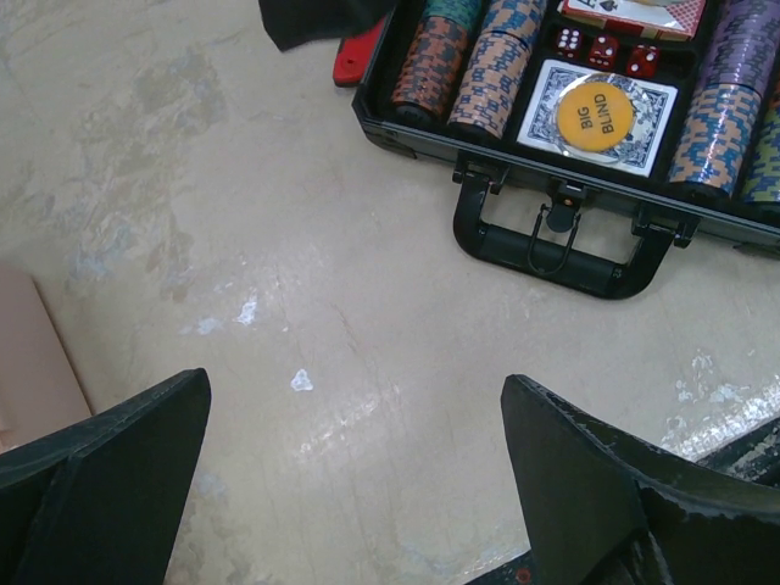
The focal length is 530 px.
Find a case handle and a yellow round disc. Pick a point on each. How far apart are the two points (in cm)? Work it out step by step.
Case handle: pixel (573, 268), depth ~ 35.7 cm
Yellow round disc: pixel (595, 110), depth ~ 35.4 cm
Difference in the image plane ~ 10.8 cm
Depth difference = 35.7 - 35.4 = 0.3 cm
Distance = sqrt(difference in the image plane**2 + depth difference**2) = sqrt(10.8**2 + 0.3**2) = 10.8 cm
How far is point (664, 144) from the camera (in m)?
0.352
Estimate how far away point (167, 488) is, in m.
0.117
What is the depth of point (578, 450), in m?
0.091
